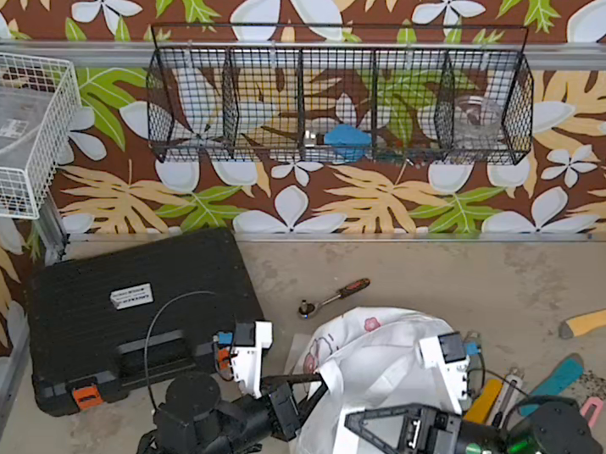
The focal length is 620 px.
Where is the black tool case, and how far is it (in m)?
(128, 318), 1.027 m
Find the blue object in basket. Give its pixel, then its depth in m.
(345, 139), 0.946 m
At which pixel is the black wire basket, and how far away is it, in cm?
(234, 107), 100.5 cm
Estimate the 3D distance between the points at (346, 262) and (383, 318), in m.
0.378
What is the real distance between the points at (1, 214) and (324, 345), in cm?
45.8
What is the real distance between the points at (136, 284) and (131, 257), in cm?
9.5
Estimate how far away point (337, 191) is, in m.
1.182
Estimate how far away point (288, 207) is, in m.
1.223
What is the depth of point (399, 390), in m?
0.767
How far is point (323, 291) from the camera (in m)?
1.156
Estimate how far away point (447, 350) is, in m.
0.643
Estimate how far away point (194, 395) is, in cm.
64.0
